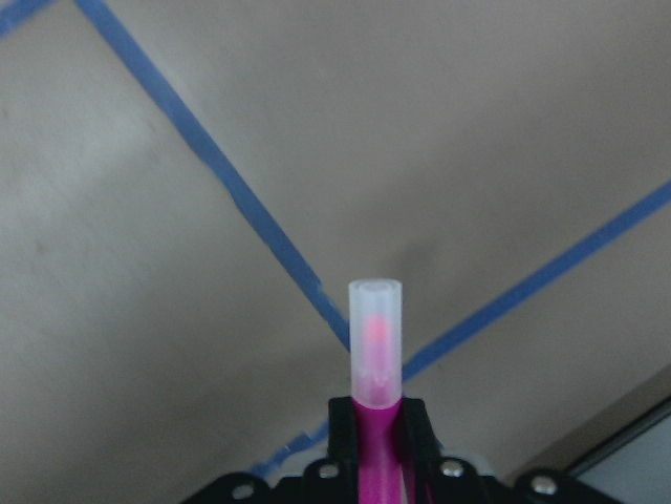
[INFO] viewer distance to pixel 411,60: 0.219 meters.
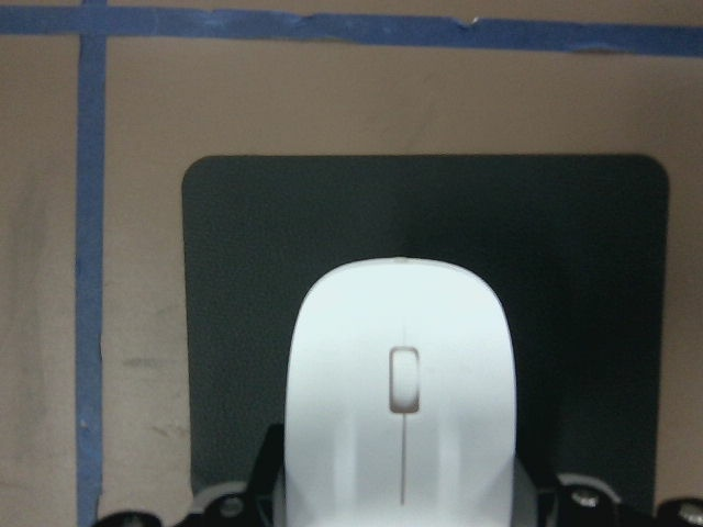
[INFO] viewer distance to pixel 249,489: 0.116 meters.
